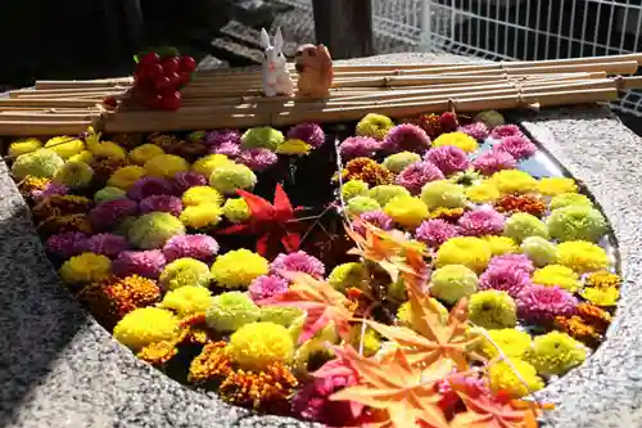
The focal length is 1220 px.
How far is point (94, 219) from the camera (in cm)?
123.5
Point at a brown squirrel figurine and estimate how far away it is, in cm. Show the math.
Position in the image: (313, 71)
Opposite edges: (311, 45), (316, 97)
Size in pixels = √((316 - 311)² + (97 - 45)²) = 52 px
Real size ≈ 6.2 cm
Depth = focal length · real size / size in pixels = 1220 · 6.2 / 52 = 145.5 cm
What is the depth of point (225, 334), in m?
1.050
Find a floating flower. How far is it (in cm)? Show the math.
Position in the image: (147, 328)
Opposite edges: (114, 333), (177, 321)
Size in pixels = √((177 - 114)² + (333 - 321)²) = 64 px
Real size ≈ 5.5 cm
Depth = focal length · real size / size in pixels = 1220 · 5.5 / 64 = 104.8 cm
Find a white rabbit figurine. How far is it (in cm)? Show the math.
Position in the image: (275, 67)
Opposite edges: (265, 28), (279, 94)
Size in pixels = √((279 - 265)² + (94 - 28)²) = 67 px
Real size ≈ 8.1 cm
Depth = focal length · real size / size in pixels = 1220 · 8.1 / 67 = 147.5 cm
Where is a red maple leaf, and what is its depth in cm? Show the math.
Position in the image: (270, 222)
Opposite edges: (236, 192), (299, 244)
Size in pixels = √((299 - 236)² + (244 - 192)²) = 82 px
Real size ≈ 8.1 cm
Depth = focal length · real size / size in pixels = 1220 · 8.1 / 82 = 120.5 cm
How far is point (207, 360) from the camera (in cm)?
101.1
